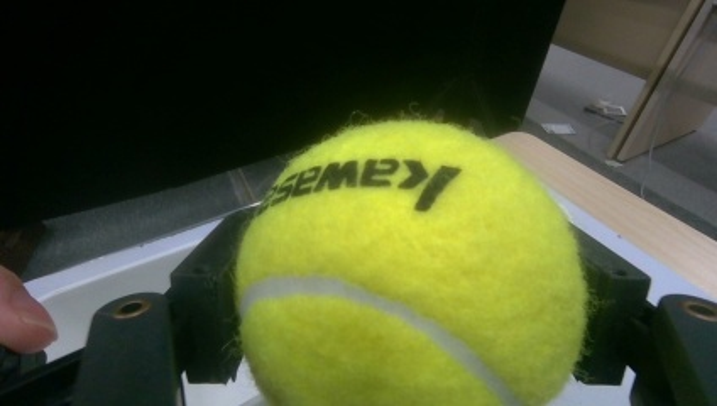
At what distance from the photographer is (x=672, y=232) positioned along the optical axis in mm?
358

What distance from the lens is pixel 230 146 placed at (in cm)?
119.3

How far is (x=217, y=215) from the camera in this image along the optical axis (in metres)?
1.28

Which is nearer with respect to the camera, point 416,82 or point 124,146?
point 124,146

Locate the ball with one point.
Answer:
(396, 254)

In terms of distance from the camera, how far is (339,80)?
3.932ft

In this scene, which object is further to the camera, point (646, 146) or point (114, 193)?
point (646, 146)

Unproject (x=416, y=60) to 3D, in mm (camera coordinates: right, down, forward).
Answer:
(207, -498, 1267)

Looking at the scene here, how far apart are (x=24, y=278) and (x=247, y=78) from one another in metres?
0.89

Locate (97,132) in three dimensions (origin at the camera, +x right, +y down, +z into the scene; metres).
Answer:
(-0.700, -0.192, 0.982)

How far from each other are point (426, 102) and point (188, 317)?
1.45 m

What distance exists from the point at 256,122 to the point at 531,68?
931 millimetres

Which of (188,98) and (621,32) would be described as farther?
(621,32)

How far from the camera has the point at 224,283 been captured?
0.231 feet

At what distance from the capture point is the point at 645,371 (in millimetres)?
66

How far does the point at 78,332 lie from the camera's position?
0.18 metres

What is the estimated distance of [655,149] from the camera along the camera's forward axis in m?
1.59

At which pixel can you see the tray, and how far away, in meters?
(102, 274), 0.181 meters

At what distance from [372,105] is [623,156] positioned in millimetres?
1083
